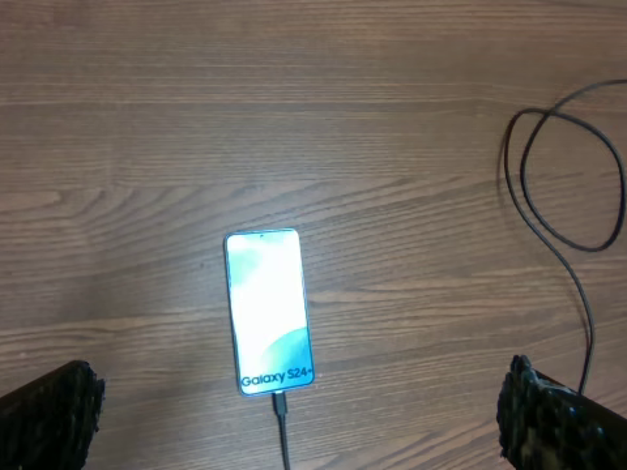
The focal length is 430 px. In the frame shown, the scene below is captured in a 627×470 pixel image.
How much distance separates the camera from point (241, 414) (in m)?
0.41

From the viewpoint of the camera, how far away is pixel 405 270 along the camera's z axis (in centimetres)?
48.0

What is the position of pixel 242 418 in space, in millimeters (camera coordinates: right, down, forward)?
(-69, 177, 406)

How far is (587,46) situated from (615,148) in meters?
0.16

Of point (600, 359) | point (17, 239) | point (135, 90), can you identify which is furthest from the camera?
point (600, 359)

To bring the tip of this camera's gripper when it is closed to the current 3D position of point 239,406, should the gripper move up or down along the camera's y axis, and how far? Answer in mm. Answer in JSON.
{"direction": "down", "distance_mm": 132}

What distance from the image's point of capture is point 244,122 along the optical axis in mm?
457

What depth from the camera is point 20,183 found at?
0.39 m

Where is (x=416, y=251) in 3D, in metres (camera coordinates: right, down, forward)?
(0.117, 0.019, 0.488)

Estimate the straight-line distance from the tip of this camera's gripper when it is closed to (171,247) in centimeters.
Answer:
34.7

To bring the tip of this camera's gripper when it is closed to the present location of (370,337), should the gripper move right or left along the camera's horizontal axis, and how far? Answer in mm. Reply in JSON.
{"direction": "right", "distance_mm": 63}

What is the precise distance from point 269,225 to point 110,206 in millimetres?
156

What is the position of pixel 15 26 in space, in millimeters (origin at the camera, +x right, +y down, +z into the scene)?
(-293, -205, 408)

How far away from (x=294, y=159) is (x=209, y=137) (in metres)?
0.09

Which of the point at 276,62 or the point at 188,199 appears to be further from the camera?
the point at 276,62

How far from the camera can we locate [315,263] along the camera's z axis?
1.483 ft

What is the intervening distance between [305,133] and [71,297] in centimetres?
28.7

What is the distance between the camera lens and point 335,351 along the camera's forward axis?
0.44 meters

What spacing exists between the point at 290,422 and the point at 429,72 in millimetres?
441

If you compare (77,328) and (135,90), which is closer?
(77,328)

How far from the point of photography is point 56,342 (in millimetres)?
372

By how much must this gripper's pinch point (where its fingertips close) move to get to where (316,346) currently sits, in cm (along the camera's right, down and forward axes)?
(0.6, 8.1, 34.2)

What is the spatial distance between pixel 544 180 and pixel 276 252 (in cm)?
37.3

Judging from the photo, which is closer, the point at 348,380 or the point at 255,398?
the point at 255,398

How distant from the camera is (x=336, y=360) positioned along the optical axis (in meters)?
0.44

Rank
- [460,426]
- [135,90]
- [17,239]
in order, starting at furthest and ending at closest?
[460,426]
[135,90]
[17,239]

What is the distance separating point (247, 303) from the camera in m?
0.42
